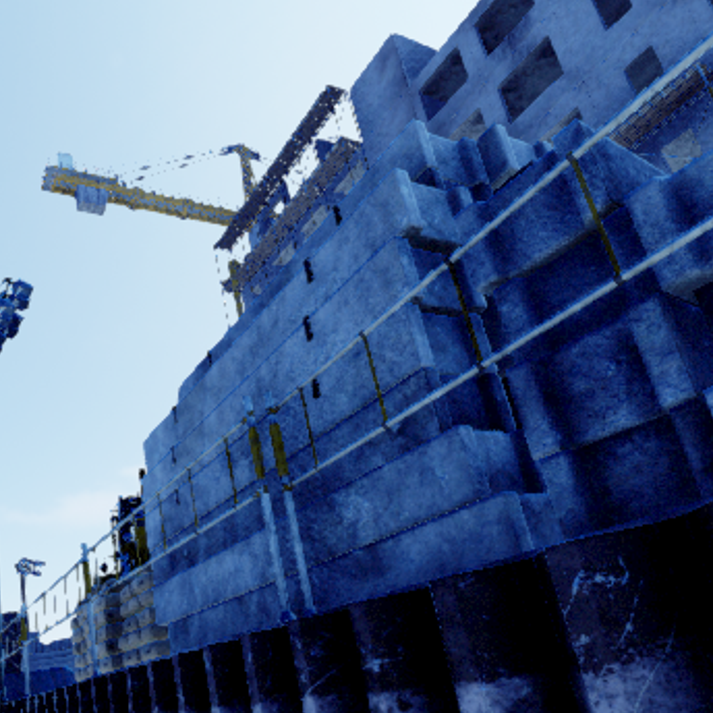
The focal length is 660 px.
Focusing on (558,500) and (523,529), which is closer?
(558,500)

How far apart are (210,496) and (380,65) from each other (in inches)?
1615

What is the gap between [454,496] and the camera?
3.25 meters

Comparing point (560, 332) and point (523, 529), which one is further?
point (523, 529)

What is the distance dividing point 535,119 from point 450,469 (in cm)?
3250

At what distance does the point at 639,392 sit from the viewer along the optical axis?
8.10 feet

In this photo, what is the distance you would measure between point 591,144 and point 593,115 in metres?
30.8

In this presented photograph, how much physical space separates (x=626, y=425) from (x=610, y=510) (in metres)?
0.30

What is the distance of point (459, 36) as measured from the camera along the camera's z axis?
37.5 meters

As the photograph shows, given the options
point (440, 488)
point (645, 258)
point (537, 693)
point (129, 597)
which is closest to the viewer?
point (537, 693)

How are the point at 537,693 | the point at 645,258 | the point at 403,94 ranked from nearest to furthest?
1. the point at 537,693
2. the point at 645,258
3. the point at 403,94

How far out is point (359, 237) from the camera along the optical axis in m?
4.09

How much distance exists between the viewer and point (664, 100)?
27.3m

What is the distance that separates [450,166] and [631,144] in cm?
2674

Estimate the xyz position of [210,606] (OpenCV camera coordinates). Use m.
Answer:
(-1.19, 2.04, 5.05)

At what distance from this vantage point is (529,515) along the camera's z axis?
3201 mm

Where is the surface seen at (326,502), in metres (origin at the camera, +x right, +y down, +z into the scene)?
(-0.20, 0.91, 4.01)

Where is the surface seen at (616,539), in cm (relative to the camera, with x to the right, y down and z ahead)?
(72, 53, 196)

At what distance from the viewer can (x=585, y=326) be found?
2750 millimetres

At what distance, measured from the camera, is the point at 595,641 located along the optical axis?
1.88 metres

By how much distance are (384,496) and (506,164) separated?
2499 mm

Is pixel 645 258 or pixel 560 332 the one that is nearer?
pixel 645 258

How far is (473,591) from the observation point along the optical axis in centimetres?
228
